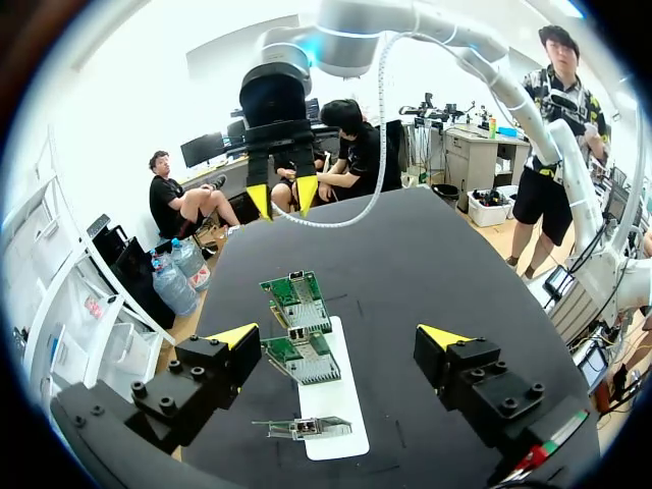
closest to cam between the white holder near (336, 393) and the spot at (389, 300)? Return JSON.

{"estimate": "white holder near (336, 393)"}

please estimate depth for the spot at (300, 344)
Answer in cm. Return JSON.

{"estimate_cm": 18.0}

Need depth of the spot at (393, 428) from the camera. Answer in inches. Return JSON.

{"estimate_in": 7.7}

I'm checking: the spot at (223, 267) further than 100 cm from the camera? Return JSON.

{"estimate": false}

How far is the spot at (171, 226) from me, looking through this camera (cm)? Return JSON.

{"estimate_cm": 149.0}

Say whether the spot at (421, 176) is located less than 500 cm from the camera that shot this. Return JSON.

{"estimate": true}

